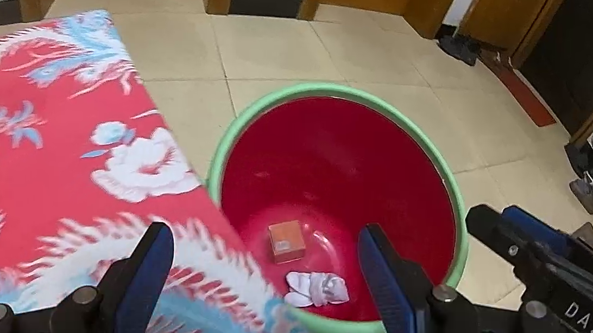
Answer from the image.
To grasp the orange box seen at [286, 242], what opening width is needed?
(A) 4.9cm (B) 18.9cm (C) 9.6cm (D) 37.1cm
A
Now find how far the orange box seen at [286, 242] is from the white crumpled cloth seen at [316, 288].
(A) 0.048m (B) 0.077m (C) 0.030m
B
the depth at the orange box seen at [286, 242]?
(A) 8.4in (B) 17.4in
B
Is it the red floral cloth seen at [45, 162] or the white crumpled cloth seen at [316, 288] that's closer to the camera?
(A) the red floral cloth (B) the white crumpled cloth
A
